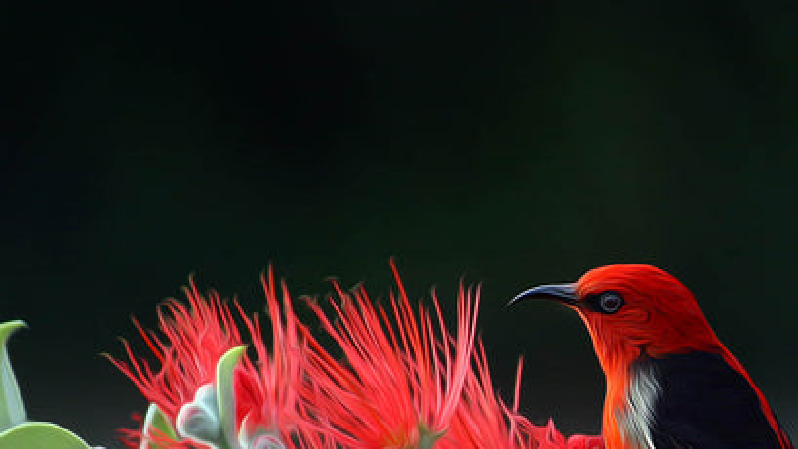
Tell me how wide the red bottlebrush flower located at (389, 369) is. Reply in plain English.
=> Measured across, the red bottlebrush flower located at (389, 369) comes to 3.6 centimeters.
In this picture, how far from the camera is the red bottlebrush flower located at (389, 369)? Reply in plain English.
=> The estimated depth of the red bottlebrush flower located at (389, 369) from the camera is 32.7 centimeters.
